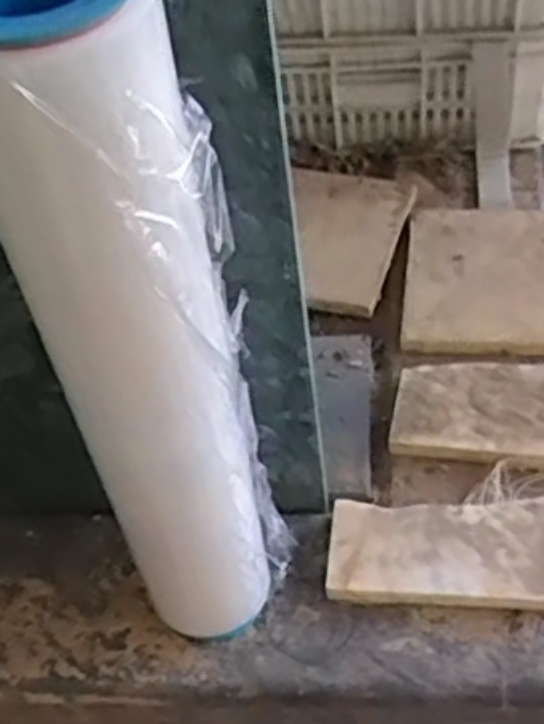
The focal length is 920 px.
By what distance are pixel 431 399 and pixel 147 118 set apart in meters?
0.55

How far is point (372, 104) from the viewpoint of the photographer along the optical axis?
1.22 metres

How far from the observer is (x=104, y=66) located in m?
0.42

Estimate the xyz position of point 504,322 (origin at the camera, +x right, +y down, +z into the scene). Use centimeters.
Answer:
(24.1, -3.6, 97.0)

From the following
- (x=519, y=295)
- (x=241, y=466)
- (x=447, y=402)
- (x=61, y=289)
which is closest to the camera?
(x=61, y=289)

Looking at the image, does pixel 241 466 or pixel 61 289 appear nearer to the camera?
pixel 61 289

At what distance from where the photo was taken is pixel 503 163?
1191 millimetres

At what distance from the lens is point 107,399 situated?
1.887 ft

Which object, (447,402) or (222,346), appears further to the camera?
(447,402)

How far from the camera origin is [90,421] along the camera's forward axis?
0.59m

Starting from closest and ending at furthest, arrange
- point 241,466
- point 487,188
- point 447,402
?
point 241,466 → point 447,402 → point 487,188

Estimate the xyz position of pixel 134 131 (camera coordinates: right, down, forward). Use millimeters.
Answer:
(-59, -97, 435)

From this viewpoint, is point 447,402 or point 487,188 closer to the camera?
point 447,402

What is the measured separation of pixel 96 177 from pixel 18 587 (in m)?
0.52

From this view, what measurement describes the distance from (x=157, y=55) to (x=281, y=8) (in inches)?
29.83

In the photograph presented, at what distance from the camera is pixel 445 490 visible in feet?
2.86

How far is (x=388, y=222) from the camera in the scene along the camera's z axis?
114.4cm

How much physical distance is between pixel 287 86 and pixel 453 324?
406 millimetres

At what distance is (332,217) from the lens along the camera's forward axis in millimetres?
1160

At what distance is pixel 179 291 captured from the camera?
0.51m

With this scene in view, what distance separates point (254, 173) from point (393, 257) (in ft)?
1.71

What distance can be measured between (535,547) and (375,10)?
663 millimetres

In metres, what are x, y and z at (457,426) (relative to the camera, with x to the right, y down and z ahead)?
(0.180, 0.064, 0.893)
